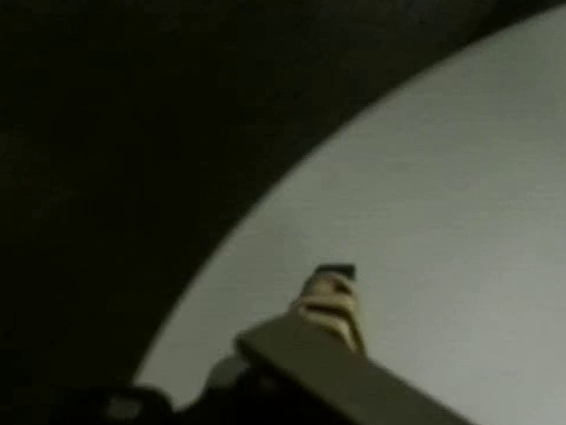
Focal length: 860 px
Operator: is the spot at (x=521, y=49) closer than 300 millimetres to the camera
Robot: no
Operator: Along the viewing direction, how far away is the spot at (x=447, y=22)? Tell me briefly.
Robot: 1590 millimetres from the camera.
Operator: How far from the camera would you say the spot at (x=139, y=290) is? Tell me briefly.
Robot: The spot at (x=139, y=290) sits about 1879 millimetres away.
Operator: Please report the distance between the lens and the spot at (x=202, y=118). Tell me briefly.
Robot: 1752 millimetres, roughly.
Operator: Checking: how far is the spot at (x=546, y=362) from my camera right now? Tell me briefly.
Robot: Estimated at 507 millimetres.
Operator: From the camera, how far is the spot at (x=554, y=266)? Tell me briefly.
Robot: I'd say 492 millimetres.
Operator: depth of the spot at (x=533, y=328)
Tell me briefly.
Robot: Its depth is about 504 millimetres.
